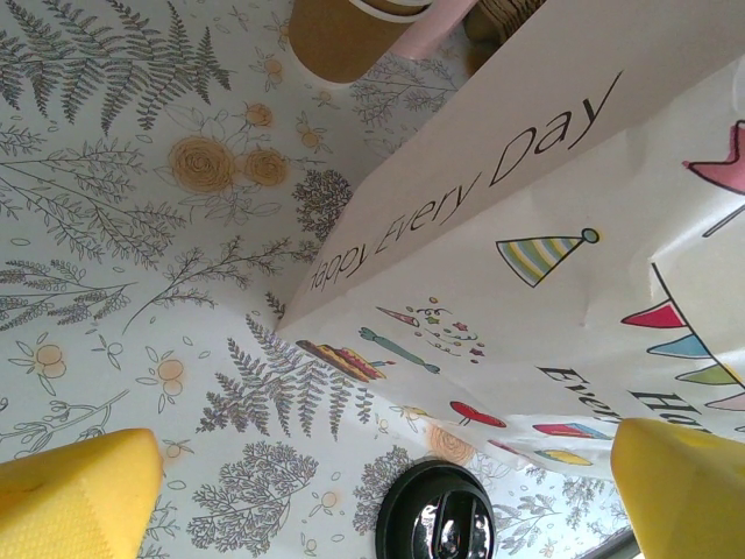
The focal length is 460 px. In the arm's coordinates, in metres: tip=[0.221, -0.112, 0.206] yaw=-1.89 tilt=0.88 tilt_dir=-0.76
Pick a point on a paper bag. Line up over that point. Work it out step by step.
Paper bag: at (529, 280)
Where the gripper would land: (227, 438)
Offset right in the picture ≈ 0.043 m
Offset up in the picture ≈ 0.042 m
Picture right, in the arm's axes = (cos(yaw), sin(yaw)) = (cos(-1.89), sin(-1.89)) = (-0.314, -0.949)
Picture up, in the arm's axes = (-sin(yaw), cos(yaw)) = (0.949, -0.314)
Move = offset right × picture right + offset up × picture up = 0.043 × (-0.314, -0.949) + 0.042 × (0.949, -0.314) = (0.026, -0.054) m
New position = tip + move = (0.221, -0.112) + (0.026, -0.054) = (0.247, -0.166) m
Length of the move = √(0.026² + (-0.054)²) = 0.060 m
Already lined up (within 0.02 m)? 0.060 ≥ 0.02, so no
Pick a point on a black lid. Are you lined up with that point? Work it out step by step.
Black lid: at (435, 509)
Where the gripper would land: (227, 438)
Offset right in the picture ≈ 0.127 m
Offset up in the picture ≈ -0.044 m
Picture right, in the arm's axes = (cos(yaw), sin(yaw)) = (cos(-1.89), sin(-1.89)) = (-0.314, -0.949)
Picture up, in the arm's axes = (-sin(yaw), cos(yaw)) = (0.949, -0.314)
Move = offset right × picture right + offset up × picture up = 0.127 × (-0.314, -0.949) + (-0.044) × (0.949, -0.314) = (-0.082, -0.107) m
New position = tip + move = (0.221, -0.112) + (-0.082, -0.107) = (0.139, -0.219) m
Length of the move = √((-0.082)² + (-0.107)²) = 0.135 m
Lined up (within 0.02 m)? 0.135 ≥ 0.02, so no
